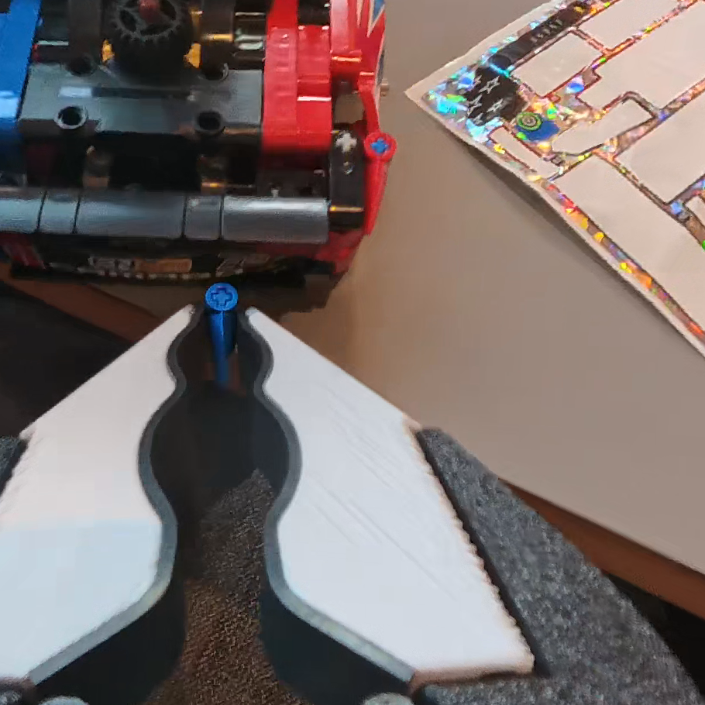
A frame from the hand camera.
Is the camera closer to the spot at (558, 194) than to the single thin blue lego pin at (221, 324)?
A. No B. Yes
A
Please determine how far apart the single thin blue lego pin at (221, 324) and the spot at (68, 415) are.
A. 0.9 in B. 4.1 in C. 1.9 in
C
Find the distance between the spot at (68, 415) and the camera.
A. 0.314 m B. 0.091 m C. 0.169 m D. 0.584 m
B
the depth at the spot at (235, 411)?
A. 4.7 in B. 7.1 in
B
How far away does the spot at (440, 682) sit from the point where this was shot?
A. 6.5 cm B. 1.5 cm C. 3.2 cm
A
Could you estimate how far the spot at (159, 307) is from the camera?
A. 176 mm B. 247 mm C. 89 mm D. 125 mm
A
